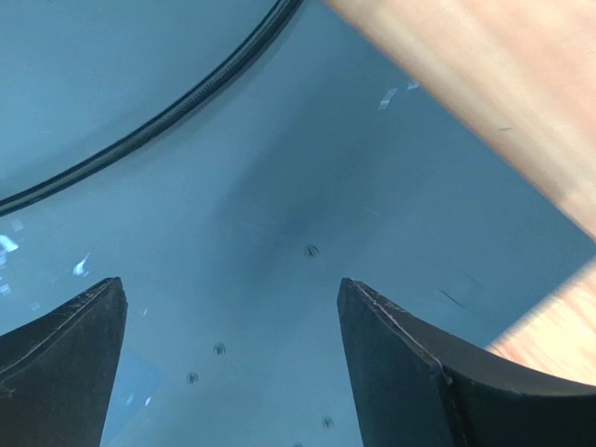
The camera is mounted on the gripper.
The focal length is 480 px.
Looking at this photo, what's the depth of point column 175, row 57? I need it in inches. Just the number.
7.1
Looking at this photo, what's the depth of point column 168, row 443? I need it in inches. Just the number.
9.9
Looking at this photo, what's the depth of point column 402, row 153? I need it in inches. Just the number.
7.8
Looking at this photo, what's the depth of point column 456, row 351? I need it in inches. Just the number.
3.6
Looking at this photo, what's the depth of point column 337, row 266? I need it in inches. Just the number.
8.5
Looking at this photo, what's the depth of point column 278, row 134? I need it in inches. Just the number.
7.6
